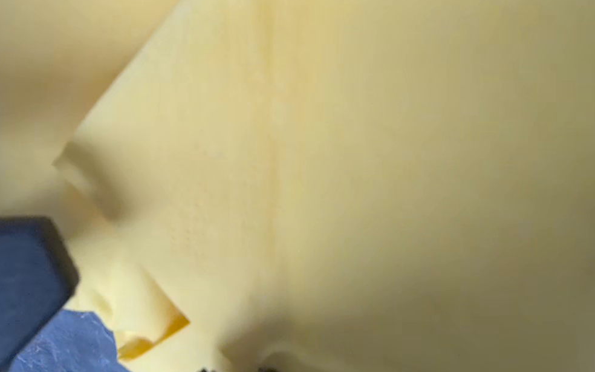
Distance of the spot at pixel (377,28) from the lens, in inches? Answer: 2.6 inches
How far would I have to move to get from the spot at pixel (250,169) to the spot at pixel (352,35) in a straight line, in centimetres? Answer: 3.1 centimetres
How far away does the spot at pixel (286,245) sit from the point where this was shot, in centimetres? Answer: 8.3 centimetres
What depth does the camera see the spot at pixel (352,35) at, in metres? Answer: 0.066 metres
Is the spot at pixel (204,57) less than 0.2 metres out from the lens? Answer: yes
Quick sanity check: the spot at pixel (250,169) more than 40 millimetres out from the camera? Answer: yes
